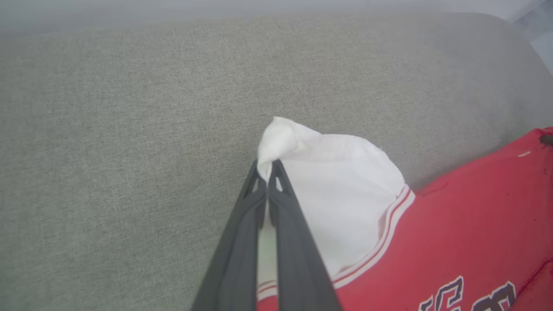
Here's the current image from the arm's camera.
Estimate the distance between the camera and the spot at x=131, y=254. Answer in centimetres.
15.4 cm
what's the real distance the spot at x=131, y=254 to the spot at x=422, y=275
Answer in centimetres.
25.9 cm
Find the depth of the spot at x=416, y=26. Answer in centimetres.
33.4 cm
The spot at x=146, y=216 is how far from the camera? Answer in centimetres.
16.4 cm
From the camera, how far is the spot at x=422, y=275? Answer in centimetres.
19.7 cm
